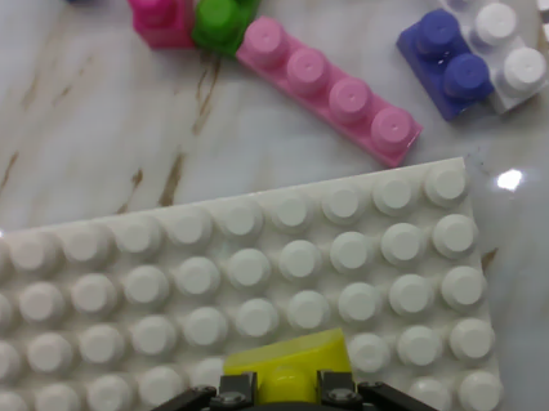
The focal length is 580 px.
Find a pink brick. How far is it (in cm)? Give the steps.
Pixel: (376, 124)
Edges: (247, 32), (409, 148)
Span in the image = sqrt((409 - 247)^2 + (148 - 32)^2) = 199 px
True span: about 12.2 cm
Depth = focal length * true span / span in the image = 580 * 12.2 / 199 = 35.6 cm
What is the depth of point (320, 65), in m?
0.353
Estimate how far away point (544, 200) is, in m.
0.389
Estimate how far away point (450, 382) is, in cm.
35.6
